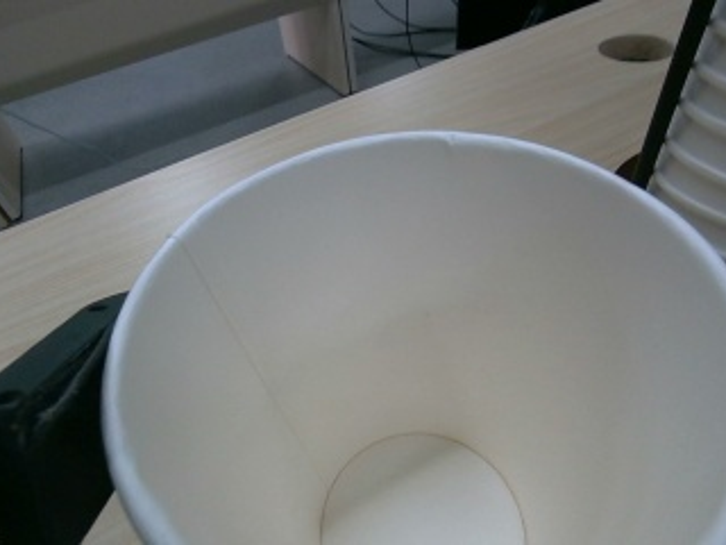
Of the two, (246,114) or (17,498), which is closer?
(17,498)

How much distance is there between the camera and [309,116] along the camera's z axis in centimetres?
34.0

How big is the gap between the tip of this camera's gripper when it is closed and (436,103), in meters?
0.253

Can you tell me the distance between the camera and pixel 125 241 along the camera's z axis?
263mm

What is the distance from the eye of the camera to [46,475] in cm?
5.8

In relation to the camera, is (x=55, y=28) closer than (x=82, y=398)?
No

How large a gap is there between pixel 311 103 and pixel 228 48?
0.693 meters

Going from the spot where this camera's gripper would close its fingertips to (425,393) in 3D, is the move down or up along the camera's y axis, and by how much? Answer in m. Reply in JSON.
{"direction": "down", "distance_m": 0.025}

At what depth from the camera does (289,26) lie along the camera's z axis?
6.084ft

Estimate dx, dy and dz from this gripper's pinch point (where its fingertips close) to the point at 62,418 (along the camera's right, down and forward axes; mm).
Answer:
(-43, 11, -54)

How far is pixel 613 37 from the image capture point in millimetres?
372

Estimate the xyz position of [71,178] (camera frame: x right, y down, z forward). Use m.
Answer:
(-0.907, -0.293, 1.491)

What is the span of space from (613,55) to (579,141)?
0.406 feet

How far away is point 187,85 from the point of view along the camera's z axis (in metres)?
1.876

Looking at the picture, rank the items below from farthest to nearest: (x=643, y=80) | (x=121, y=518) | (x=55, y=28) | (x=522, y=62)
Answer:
(x=55, y=28)
(x=522, y=62)
(x=643, y=80)
(x=121, y=518)

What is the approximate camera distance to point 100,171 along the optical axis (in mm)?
1504

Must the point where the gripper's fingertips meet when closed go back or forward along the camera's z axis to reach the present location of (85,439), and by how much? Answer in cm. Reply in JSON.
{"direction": "back", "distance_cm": 5.0}

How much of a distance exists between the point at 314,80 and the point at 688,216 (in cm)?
176.4

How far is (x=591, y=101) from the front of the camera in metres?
0.311

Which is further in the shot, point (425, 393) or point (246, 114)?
point (246, 114)

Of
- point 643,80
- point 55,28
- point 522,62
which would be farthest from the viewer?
point 55,28

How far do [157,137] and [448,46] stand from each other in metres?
1.041

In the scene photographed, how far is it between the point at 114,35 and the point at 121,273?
1.288m

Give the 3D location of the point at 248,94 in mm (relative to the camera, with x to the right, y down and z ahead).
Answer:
(-418, -648, 1776)

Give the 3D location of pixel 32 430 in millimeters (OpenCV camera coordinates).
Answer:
(-39, 19, 56)

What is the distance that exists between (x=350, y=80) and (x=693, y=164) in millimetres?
1623

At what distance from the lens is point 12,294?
24.2cm
